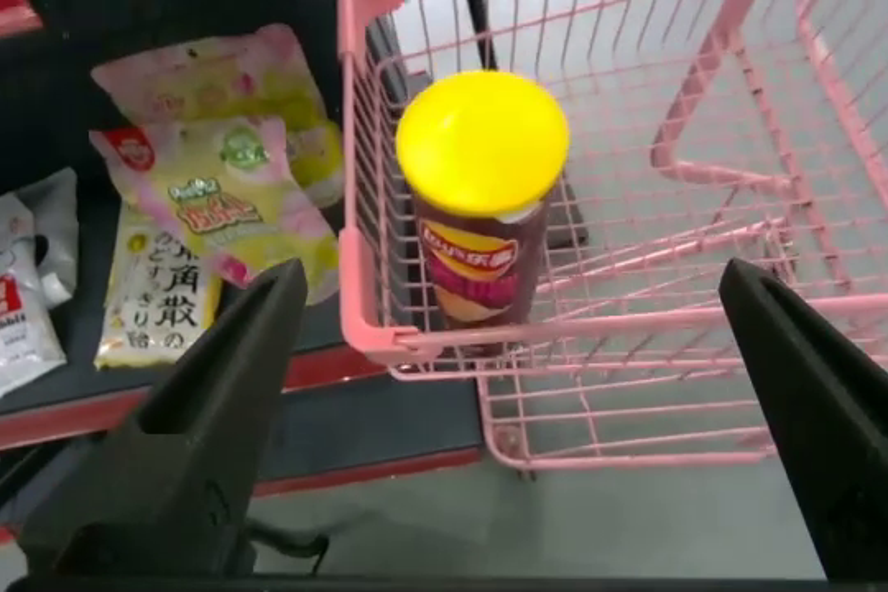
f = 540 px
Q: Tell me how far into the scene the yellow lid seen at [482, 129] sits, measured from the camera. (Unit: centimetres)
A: The camera is 22 cm from the yellow lid seen at [482, 129].
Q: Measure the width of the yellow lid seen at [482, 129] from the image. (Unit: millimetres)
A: Something like 69 mm.
